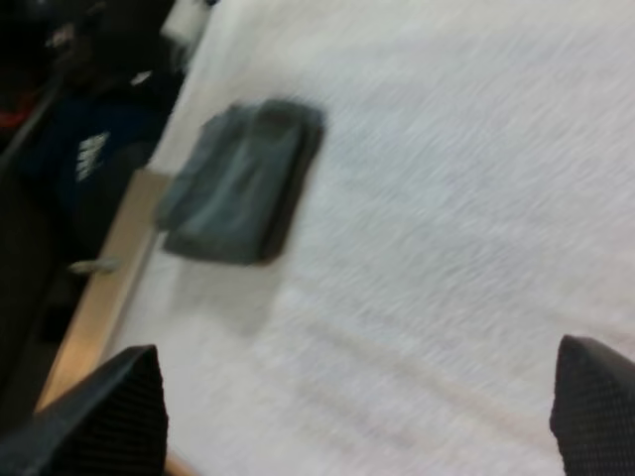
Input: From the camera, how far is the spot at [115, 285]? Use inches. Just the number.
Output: 28.2
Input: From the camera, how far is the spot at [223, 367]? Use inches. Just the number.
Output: 22.2
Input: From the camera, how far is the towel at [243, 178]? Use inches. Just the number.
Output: 22.6
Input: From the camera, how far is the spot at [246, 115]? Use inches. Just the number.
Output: 23.8
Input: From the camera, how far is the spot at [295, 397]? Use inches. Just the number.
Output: 19.7
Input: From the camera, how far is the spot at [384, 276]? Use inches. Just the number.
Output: 18.9
